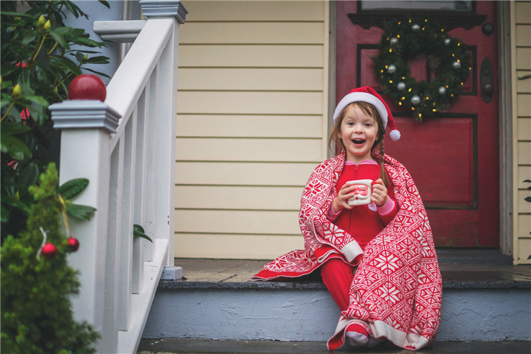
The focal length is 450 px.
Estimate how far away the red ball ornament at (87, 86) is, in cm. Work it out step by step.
Edges: (68, 88), (106, 88)
True size ≈ 10.4 cm
Apparent size = 106 − 68 = 38 px
Depth = focal length × true size ÷ apparent size = 450 × 10.4 ÷ 38 = 123.2 cm
